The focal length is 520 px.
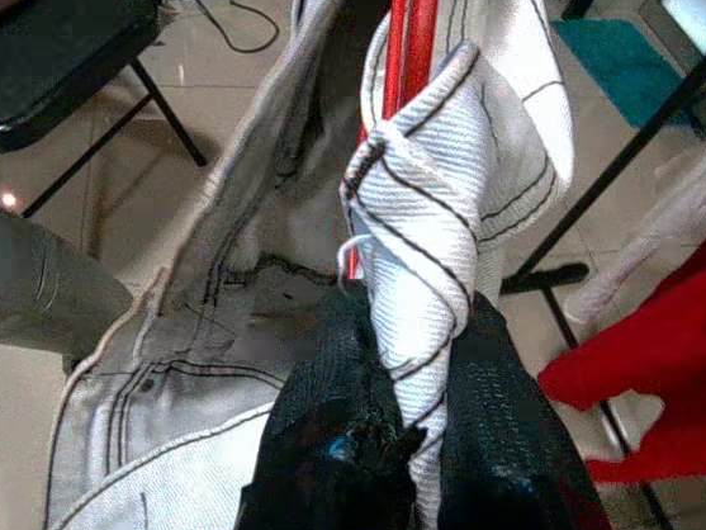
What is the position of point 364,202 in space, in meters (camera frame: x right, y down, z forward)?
(0.001, -0.008, 0.065)

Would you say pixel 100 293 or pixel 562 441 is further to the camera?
pixel 100 293

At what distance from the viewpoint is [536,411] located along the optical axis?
0.06 meters

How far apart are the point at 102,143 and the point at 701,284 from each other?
95.1cm

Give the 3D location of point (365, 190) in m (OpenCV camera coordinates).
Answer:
(0.002, -0.009, 0.064)

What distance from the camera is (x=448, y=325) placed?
64 millimetres

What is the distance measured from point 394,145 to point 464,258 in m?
0.02

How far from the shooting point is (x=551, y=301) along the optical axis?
1.05m

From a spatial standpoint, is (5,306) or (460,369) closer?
(460,369)

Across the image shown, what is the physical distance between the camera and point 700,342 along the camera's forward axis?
55.5cm

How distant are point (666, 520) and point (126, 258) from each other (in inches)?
42.87

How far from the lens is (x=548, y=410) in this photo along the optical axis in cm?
6.2

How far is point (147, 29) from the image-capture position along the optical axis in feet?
2.60

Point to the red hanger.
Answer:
(410, 18)

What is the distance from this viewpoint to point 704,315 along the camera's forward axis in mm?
545

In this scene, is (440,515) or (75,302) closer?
(440,515)

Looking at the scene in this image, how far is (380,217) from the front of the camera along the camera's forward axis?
64mm
